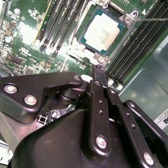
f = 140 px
1. i need the depth for the spot at x=92, y=156
[metres] Number only.
0.059
2. In this picture, how far from the camera is the cpu at x=102, y=33? [metres] Number only.
0.205
3. How far off is the spot at x=42, y=14 from whoever took this picture? [metres] Number only.
0.199
4. Depth estimate for the spot at x=28, y=82, please. [metres] Number only.
0.083
